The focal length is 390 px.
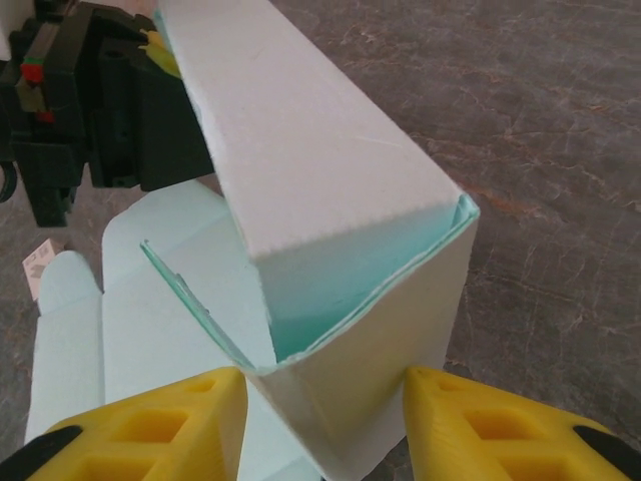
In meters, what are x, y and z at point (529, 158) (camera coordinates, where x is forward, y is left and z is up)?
(0.240, -0.126, 0.048)

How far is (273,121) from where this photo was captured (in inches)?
3.57

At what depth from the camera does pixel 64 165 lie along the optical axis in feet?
0.463

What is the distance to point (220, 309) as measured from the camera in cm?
22.2

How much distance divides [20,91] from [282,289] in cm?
11.9

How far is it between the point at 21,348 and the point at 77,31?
0.907 feet

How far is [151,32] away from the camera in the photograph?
171mm

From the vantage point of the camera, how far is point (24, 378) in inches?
11.51

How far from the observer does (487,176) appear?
244mm

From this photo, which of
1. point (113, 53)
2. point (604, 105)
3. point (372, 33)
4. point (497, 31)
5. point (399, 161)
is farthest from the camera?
point (372, 33)

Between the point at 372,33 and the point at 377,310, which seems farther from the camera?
the point at 372,33

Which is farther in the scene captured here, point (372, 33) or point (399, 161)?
point (372, 33)

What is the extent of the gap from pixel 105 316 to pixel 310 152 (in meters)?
0.188

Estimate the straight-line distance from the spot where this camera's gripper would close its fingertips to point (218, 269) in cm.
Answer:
15.5

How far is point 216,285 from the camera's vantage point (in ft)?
0.750

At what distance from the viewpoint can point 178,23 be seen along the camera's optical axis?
128 millimetres

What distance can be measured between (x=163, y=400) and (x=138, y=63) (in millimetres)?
132

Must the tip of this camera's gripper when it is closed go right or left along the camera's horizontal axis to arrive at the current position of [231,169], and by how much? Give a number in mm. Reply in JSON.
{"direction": "left", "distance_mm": 20}

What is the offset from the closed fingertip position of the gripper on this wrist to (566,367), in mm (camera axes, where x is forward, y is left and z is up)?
(88, -113, -26)

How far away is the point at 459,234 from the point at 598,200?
0.620 ft

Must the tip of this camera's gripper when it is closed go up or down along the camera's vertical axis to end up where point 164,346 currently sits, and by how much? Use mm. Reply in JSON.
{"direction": "down", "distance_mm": 23}

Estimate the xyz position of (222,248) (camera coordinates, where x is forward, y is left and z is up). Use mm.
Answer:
(241, 63, -7)

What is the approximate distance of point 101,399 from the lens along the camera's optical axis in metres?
0.195

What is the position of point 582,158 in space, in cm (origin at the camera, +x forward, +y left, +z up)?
(22.8, -15.2, 4.6)

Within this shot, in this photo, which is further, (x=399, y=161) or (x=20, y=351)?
(x=20, y=351)

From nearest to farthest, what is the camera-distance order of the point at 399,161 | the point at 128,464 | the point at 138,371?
the point at 128,464, the point at 399,161, the point at 138,371

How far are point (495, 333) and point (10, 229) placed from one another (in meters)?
0.459
